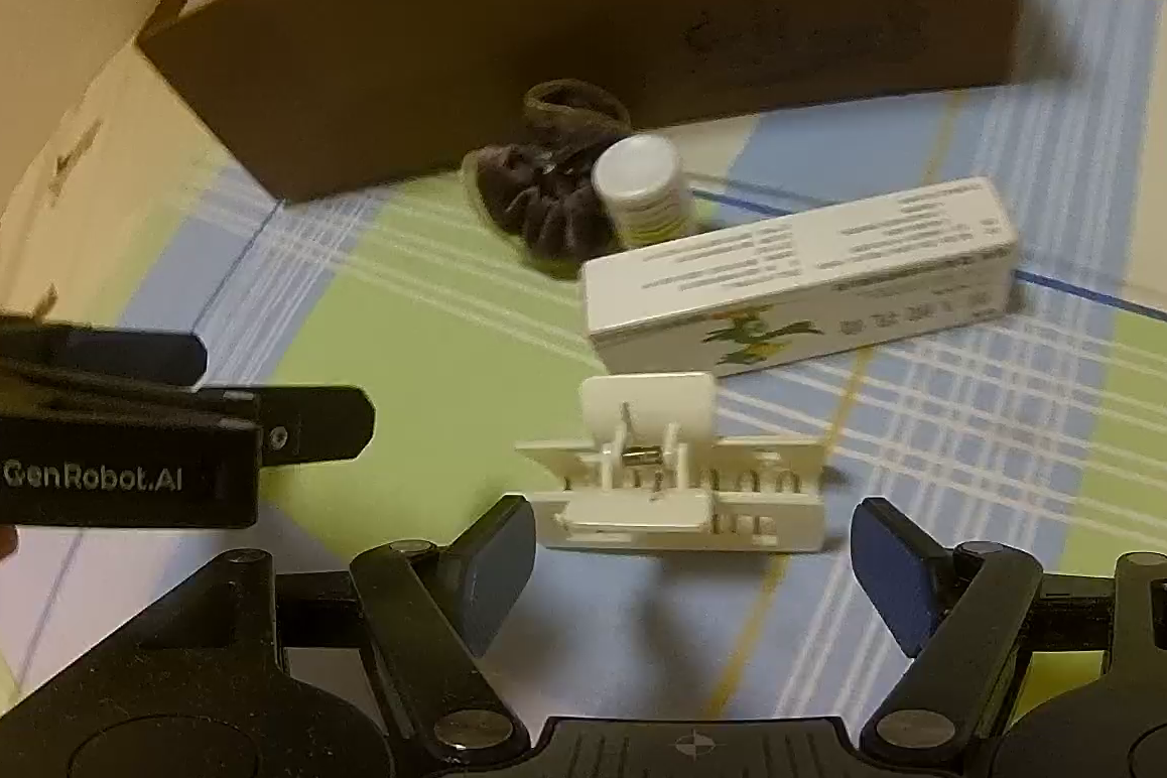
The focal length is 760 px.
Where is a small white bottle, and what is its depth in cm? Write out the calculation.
Location: (642, 186)
Edge pixels: (601, 200), (684, 178)
Apparent size = sqrt((684 - 601)^2 + (200 - 178)^2) = 86 px
Physical size: about 2.5 cm
Distance = focal length * physical size / apparent size = 760 * 2.5 / 86 = 22.1 cm
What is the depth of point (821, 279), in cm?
18.9
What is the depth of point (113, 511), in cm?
8.1
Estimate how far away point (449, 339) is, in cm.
24.9
